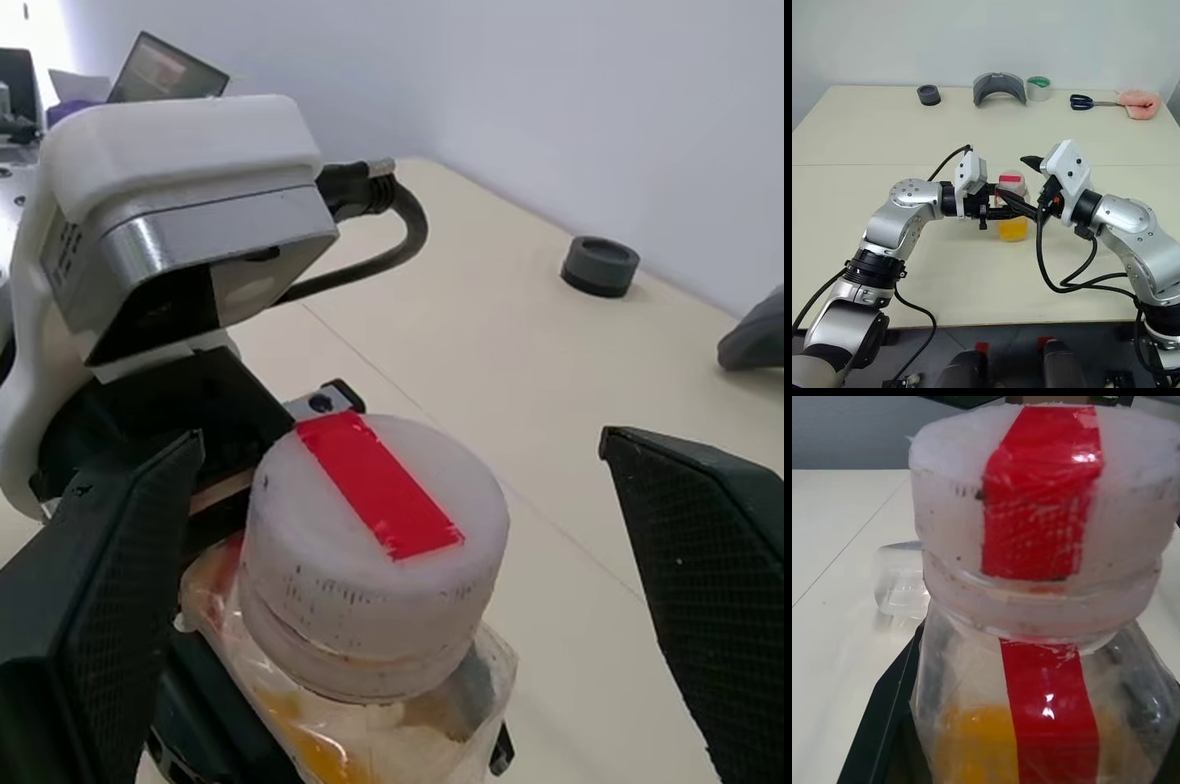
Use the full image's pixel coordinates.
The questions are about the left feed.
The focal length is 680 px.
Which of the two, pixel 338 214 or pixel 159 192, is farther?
pixel 338 214

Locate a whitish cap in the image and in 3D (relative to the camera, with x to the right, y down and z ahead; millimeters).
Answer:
(379, 524), at (-2, 19, 98)

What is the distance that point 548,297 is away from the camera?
0.596 metres

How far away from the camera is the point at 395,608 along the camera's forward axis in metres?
0.093

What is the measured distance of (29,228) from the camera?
0.108 metres

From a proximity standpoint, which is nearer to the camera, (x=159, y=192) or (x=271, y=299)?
(x=159, y=192)

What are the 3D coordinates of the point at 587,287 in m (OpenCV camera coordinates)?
(0.171, -0.092, 0.617)

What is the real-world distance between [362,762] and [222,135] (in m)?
0.098

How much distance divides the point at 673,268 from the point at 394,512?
647mm

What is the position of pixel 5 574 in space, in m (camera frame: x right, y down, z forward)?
(-0.037, 0.018, 0.063)

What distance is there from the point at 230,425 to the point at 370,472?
0.045 metres

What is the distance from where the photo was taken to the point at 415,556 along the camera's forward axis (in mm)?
95

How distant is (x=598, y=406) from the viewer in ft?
1.528

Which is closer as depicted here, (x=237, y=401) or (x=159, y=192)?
(x=159, y=192)

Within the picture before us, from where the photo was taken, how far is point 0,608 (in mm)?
60

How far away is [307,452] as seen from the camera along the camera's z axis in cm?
10.7

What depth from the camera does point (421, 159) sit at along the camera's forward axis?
0.846m
